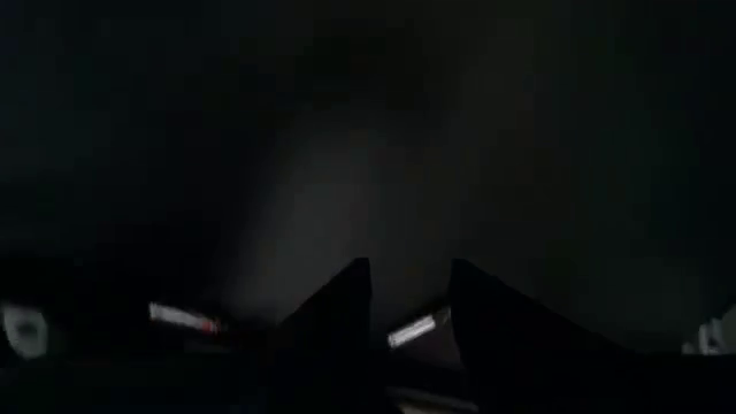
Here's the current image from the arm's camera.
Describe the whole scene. The scene is very dark and blurry, with a faint grey haze in the middle. Two black, pointed gripper fingers rise from the bottom, with a gap and a small pale, elongated object between them. Another pale strip with a reddish end lies to the left, and there are whitish shapes near the lower left and right edges.
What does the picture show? A very dark, blurry view past two black gripper fingers, with a few small whitish objects near the bottom.
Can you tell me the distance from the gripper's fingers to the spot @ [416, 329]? Around 5.3 in, I'd say.
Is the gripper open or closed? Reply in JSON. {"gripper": "open"}
